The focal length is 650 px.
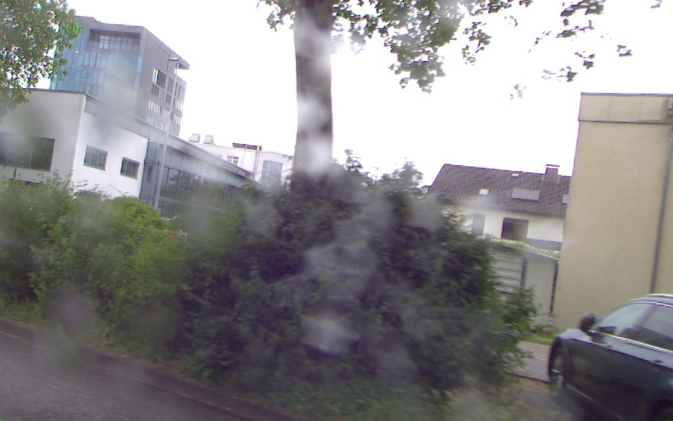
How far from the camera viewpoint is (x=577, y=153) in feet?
70.3

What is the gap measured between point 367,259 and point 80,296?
352 centimetres

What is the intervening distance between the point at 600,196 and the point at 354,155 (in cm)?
1568

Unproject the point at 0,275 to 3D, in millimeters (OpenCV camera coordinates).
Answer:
(-4250, 783, 7852)

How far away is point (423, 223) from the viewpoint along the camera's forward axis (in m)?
6.94

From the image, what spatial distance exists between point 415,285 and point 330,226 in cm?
104

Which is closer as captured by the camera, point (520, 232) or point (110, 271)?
point (110, 271)

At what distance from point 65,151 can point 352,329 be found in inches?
1825

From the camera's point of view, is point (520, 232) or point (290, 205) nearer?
point (290, 205)

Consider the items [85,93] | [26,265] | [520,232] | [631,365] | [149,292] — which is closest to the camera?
[631,365]

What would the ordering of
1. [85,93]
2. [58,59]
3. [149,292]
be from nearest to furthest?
[149,292]
[58,59]
[85,93]

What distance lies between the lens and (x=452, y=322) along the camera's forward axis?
625 cm

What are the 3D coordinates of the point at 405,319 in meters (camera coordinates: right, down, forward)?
(0.66, 1.04, 6.52)

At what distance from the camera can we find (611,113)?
2110cm

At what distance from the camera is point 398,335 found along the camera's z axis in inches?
255

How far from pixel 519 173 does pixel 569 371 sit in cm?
5426

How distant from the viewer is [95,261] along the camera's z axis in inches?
314

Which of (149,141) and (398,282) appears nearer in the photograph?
(398,282)

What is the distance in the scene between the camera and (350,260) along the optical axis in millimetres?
6642

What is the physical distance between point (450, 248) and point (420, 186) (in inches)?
34.0

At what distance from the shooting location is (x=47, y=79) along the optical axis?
138 ft

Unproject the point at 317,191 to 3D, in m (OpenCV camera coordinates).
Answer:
(-0.24, -0.21, 7.49)

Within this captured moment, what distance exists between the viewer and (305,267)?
21.4ft
